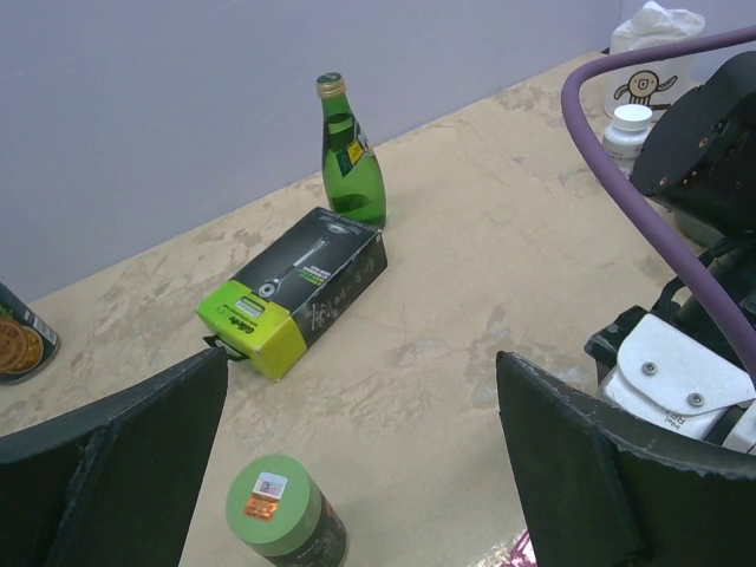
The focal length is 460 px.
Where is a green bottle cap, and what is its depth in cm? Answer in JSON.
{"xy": [274, 502], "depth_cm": 25.4}
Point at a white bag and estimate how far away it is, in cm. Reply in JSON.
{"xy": [655, 85], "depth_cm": 60.5}
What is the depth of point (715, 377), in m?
0.18
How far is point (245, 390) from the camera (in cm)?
43.7
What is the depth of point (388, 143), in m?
0.71
